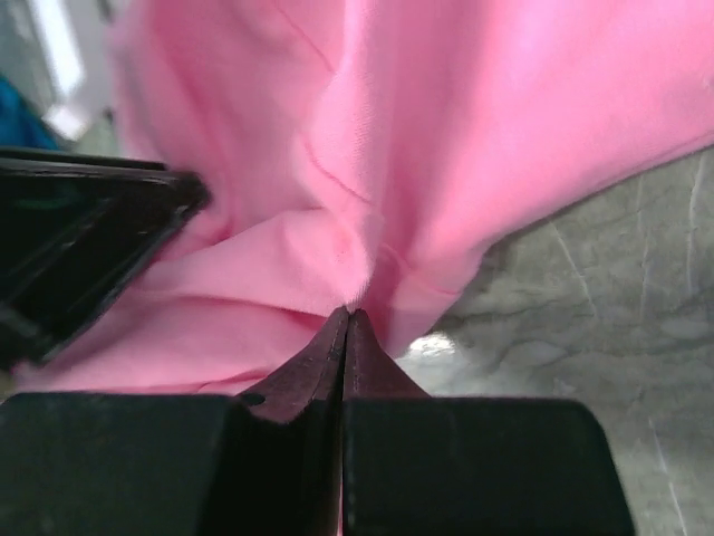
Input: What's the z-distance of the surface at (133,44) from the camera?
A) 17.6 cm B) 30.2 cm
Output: A)
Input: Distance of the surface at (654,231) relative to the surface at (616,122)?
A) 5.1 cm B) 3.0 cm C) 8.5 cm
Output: B)
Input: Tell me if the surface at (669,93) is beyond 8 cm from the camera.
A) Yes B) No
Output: A)
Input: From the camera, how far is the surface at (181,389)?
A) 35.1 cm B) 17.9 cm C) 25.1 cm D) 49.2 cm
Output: B)
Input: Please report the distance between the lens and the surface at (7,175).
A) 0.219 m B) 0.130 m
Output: B)
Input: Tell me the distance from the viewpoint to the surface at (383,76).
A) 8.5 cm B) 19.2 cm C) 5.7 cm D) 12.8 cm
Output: D)
